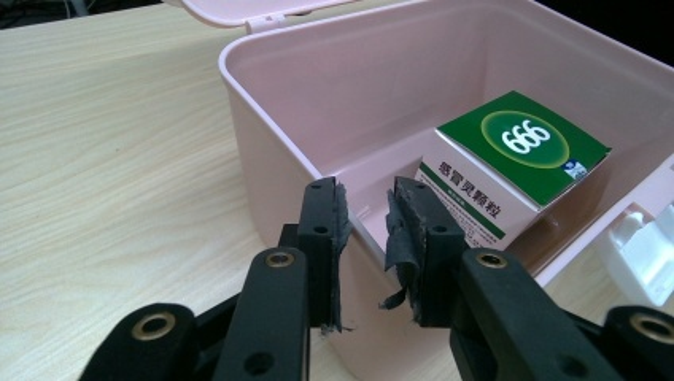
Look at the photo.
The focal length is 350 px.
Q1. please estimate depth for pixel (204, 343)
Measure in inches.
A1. about 2.6 inches

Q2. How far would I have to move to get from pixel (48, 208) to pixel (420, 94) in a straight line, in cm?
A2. about 28.5 centimeters

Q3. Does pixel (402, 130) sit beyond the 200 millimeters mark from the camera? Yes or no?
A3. yes

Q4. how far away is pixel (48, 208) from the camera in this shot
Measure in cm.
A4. about 23.6 centimeters

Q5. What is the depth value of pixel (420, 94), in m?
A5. about 0.276 meters

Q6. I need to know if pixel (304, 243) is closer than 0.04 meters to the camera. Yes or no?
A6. no

